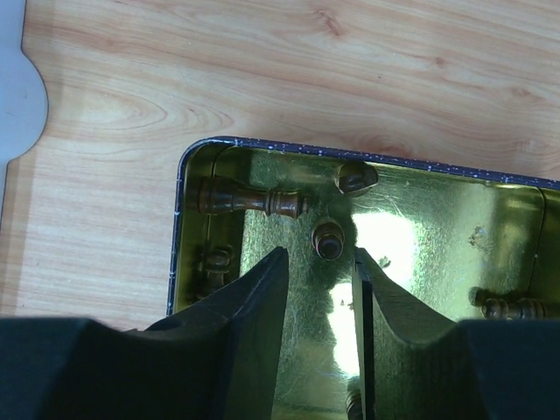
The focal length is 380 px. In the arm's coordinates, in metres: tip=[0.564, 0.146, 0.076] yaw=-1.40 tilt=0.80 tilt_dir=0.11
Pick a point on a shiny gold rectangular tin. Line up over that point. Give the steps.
Shiny gold rectangular tin: at (465, 229)
Where the gripper would land: (318, 247)
Offset right in the picture: about 0.076 m
Offset up in the picture: about 0.005 m
Picture right, in the arm's axes = (cos(yaw), sin(yaw)) = (cos(-1.40), sin(-1.40)) = (0.170, -0.985)
Picture up, in the arm's axes = (-sin(yaw), cos(yaw)) = (0.985, 0.170)
Move = offset right * picture right + offset up * picture up = 0.076 * (0.170, -0.985) + 0.005 * (0.985, 0.170) = (0.018, -0.074) m
Target = tip + move = (0.564, 0.146) + (0.018, -0.074) = (0.582, 0.072) m
Distance to move = sqrt(0.018^2 + (-0.074)^2) = 0.076 m
Already lined up (within 0.02 m)? 0.076 >= 0.02, so no
